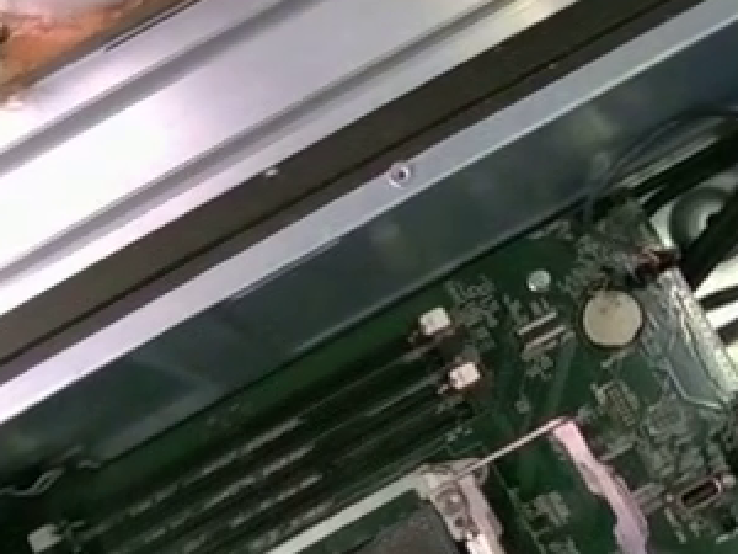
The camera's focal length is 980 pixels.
Comparing the surface at (99, 267) and the surface at (328, 87), the more distant object is the surface at (328, 87).
In this photo, of the surface at (466, 99) and the surface at (158, 424), the one closer to the camera is the surface at (466, 99).
Taking depth into account, the surface at (608, 387) and the surface at (158, 424) are 0.15 m apart.
The surface at (510, 168) and the surface at (466, 99) are 0.04 m apart.
